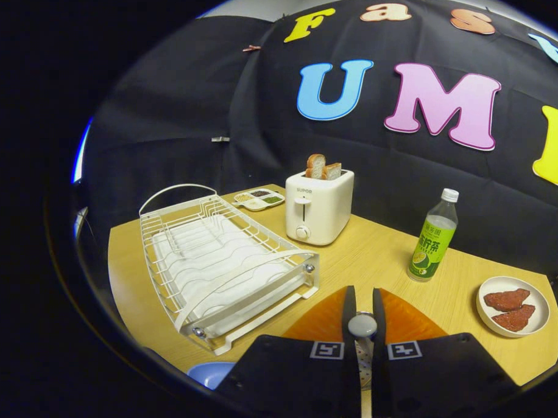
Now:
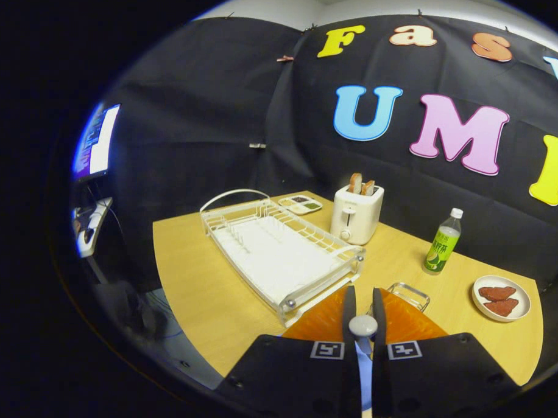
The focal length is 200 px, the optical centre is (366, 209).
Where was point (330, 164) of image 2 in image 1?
[296, 151]
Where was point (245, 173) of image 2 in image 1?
[209, 171]
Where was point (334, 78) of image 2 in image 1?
[300, 60]
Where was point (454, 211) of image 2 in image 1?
[446, 192]
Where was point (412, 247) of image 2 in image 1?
[393, 245]
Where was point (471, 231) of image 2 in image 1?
[469, 219]
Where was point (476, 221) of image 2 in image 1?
[473, 206]
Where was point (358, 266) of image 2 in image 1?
[313, 276]
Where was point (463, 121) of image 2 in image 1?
[447, 89]
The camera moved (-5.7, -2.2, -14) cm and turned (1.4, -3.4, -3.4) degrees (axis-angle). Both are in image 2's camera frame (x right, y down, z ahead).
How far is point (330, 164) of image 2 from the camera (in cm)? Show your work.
Same point in image 1: (296, 151)
Lens distortion: too large to triangulate
Estimated depth ≈ 88.0 cm
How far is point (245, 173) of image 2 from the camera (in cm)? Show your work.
Same point in image 1: (209, 171)
Lens distortion: too large to triangulate
Estimated depth ≈ 97.1 cm
